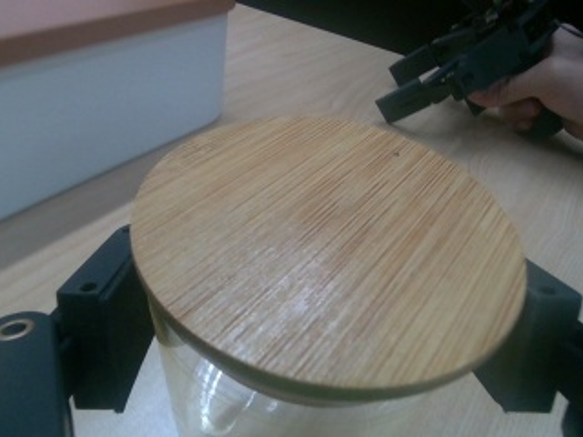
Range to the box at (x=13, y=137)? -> About 19.3 cm
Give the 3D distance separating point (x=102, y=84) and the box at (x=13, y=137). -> About 5.6 cm
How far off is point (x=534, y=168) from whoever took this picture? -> About 32.2 cm
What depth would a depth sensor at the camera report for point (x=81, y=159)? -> About 23.2 cm
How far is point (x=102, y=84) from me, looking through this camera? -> About 21.9 cm
